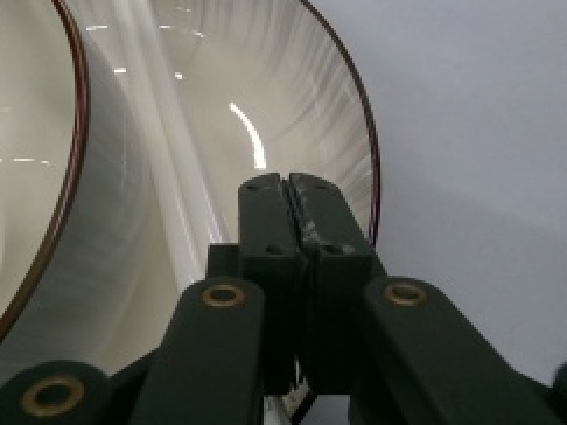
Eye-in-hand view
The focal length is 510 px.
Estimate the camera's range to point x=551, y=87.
14.9 centimetres

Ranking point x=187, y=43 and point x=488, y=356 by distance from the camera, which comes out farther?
Point x=187, y=43

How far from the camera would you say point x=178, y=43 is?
17.0 centimetres

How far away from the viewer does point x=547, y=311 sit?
12.7 centimetres

